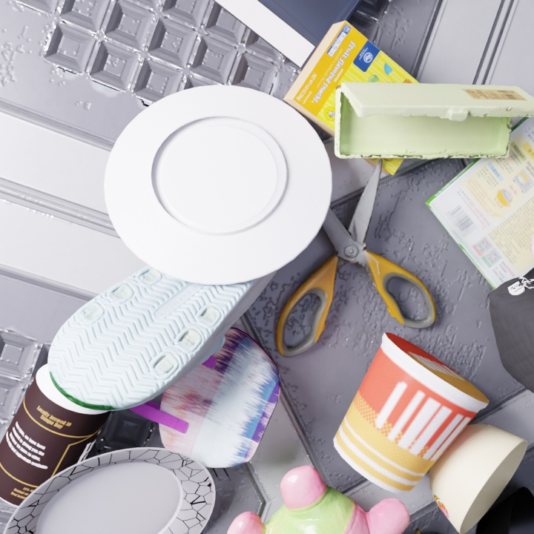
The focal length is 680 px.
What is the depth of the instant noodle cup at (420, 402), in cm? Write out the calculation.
Endpoints: (440, 360), (359, 474)
True size ≈ 14.2 cm
Size in pixels = √((440 - 359)² + (474 - 360)²) = 140 px
Distance from the camera = focal length × true size / size in pixels = 680 × 14.2 / 140 = 69.0 cm
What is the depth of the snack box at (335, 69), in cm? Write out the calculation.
Endpoints: (343, 20), (417, 82)
True size ≈ 9.6 cm
Size in pixels = √((417 - 343)² + (82 - 20)²) = 97 px
Distance from the camera = focal length × true size / size in pixels = 680 × 9.6 / 97 = 67.3 cm
